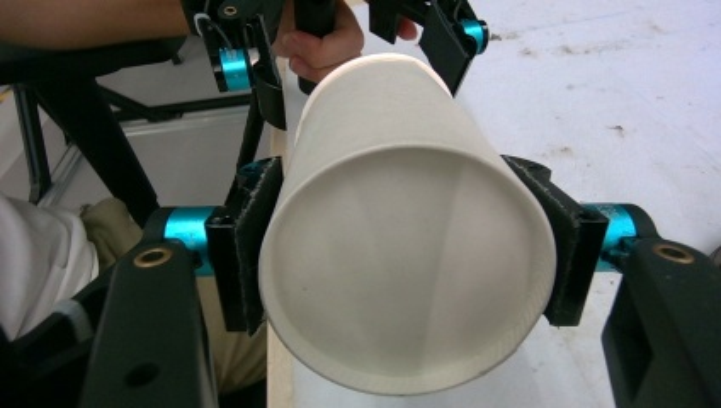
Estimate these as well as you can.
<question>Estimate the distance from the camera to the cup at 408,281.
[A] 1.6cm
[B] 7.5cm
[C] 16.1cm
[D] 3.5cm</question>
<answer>[B] 7.5cm</answer>
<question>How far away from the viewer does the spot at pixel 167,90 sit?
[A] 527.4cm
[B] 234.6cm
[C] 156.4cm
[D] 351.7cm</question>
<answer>[C] 156.4cm</answer>
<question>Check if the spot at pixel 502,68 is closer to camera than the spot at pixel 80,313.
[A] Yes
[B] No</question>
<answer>[B] No</answer>
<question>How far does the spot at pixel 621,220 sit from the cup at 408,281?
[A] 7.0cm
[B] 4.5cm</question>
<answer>[B] 4.5cm</answer>
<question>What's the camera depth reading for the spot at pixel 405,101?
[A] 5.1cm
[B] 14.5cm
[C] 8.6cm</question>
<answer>[C] 8.6cm</answer>
